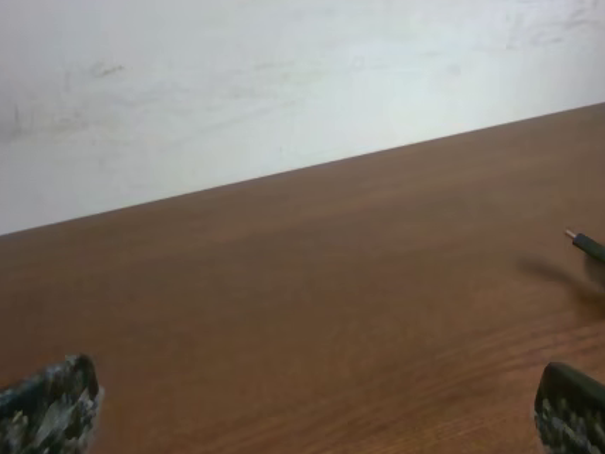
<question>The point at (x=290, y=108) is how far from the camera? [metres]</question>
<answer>0.620 metres or so.</answer>
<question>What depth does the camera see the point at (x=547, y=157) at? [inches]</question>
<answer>The camera is 22.8 inches from the point at (x=547, y=157).</answer>
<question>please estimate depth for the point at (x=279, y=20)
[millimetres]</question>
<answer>Roughly 569 millimetres.</answer>
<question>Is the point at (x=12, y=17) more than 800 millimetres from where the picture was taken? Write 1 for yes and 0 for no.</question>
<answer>0</answer>
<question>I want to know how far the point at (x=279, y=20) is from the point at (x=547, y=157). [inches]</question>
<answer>Close to 15.3 inches.</answer>
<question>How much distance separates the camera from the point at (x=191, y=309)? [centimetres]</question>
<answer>I'd say 40.9 centimetres.</answer>
